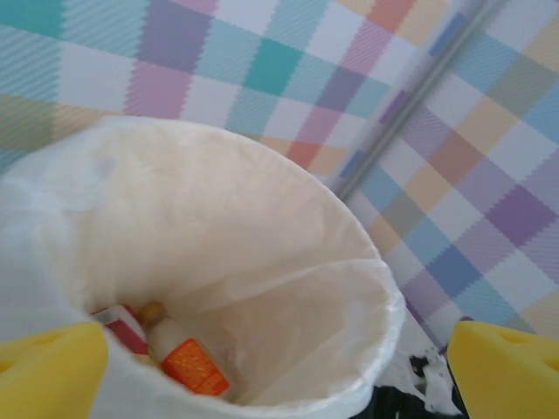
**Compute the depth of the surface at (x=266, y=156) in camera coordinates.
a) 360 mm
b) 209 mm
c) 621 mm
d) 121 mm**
a)

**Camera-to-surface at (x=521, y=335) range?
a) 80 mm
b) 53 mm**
a)

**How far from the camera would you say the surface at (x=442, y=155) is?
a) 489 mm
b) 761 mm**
b)

